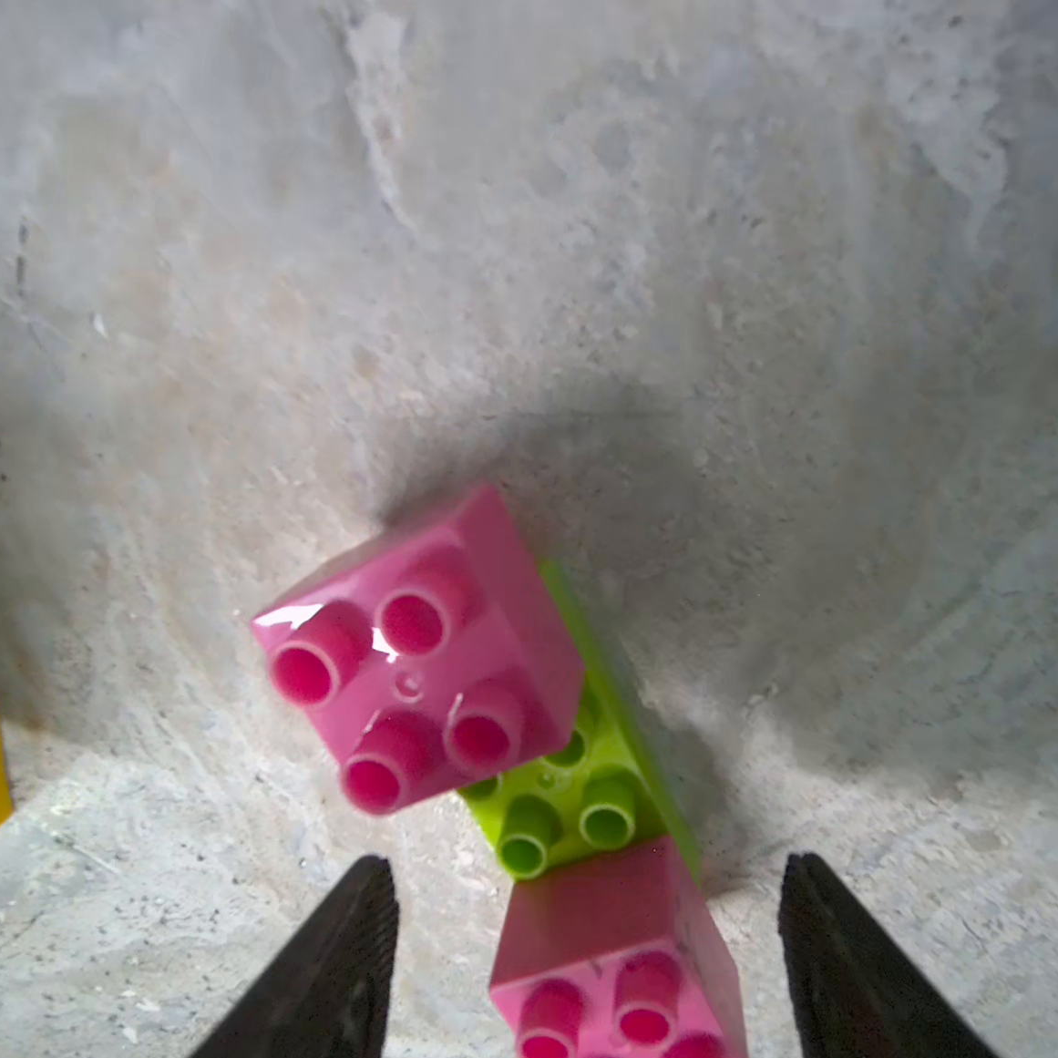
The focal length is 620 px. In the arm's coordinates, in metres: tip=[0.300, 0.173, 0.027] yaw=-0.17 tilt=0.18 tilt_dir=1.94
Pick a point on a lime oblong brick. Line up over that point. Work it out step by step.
Lime oblong brick: pixel (569, 796)
Going straight down, the gripper lands at: (582, 890)
Offset right in the image ≈ -0.003 m
Offset up in the image ≈ 0.009 m
Image right, in the arm's axes = (cos(yaw), sin(yaw)) = (cos(-0.17), sin(-0.17)) = (0.986, -0.169)
Image up, in the arm's axes = (-sin(yaw), cos(yaw)) = (0.169, 0.986)
Move = offset right * image right + offset up * image up = -0.003 * (0.986, -0.169) + 0.009 * (0.169, 0.986) = (-0.001, 0.009) m
Target = tip + move = (0.300, 0.173) + (-0.001, 0.009) = (0.299, 0.182) m
Distance to move = sqrt((-0.001)^2 + 0.009^2) = 0.009 m
Lined up to begin with (within 0.02 m)? 0.009 < 0.02, so yes
